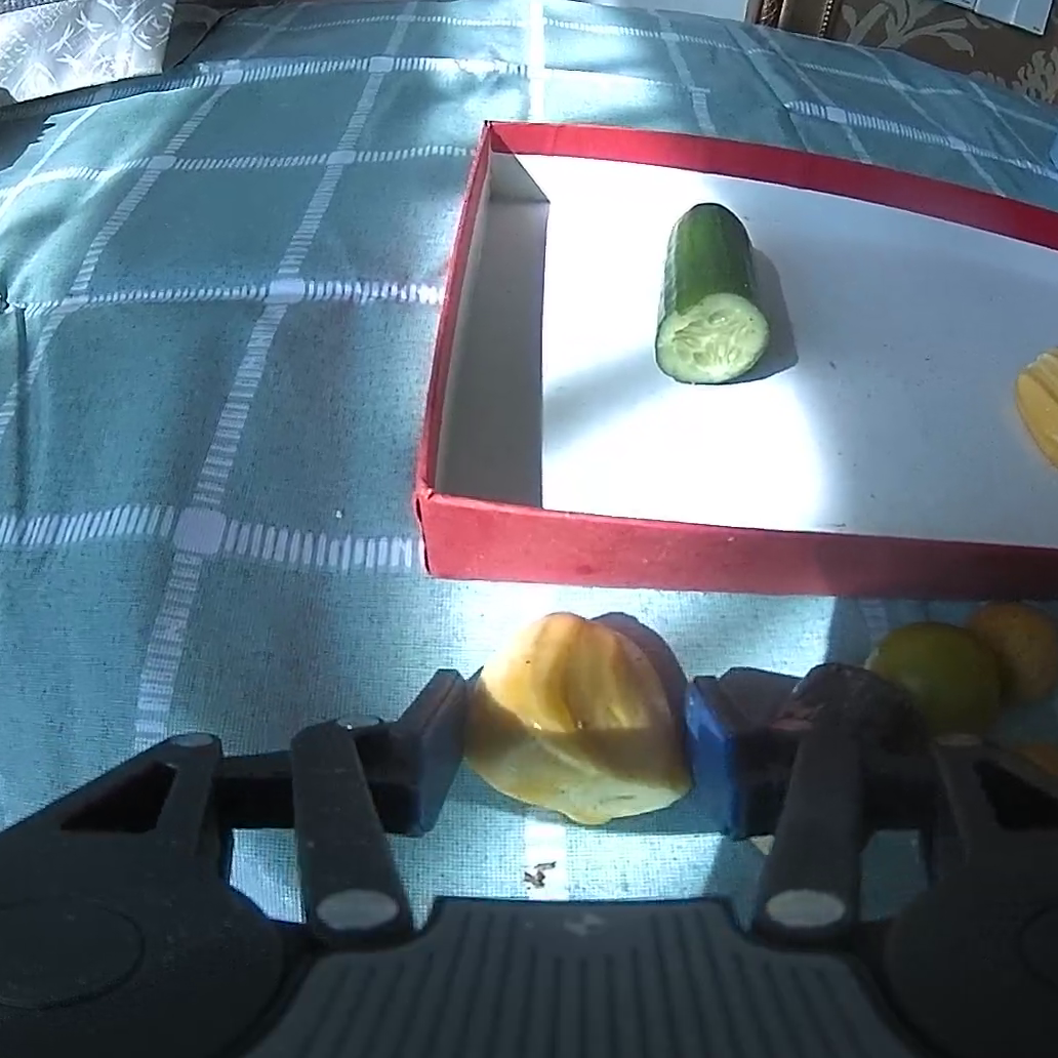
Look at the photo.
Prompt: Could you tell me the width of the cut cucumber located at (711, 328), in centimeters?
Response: roughly 2.7 cm

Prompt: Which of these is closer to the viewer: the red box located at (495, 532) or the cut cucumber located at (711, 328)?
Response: The closer one is the red box.

